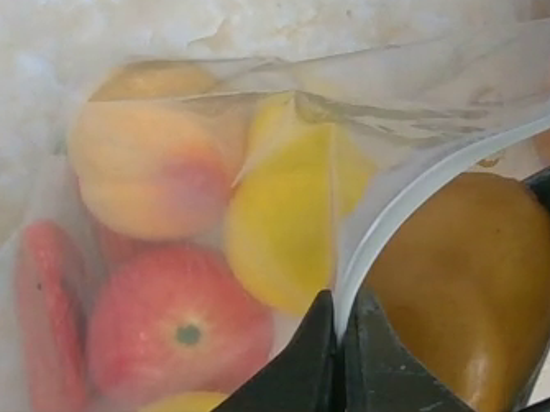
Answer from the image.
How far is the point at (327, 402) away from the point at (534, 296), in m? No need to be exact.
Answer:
0.08 m.
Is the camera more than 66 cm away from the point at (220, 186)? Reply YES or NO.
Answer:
NO.
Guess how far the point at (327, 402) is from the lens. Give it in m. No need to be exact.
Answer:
0.09 m.
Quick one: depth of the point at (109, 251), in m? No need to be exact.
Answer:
0.29 m.
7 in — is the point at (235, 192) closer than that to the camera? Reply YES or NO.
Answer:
NO.
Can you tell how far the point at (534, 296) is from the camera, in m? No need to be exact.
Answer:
0.16 m.
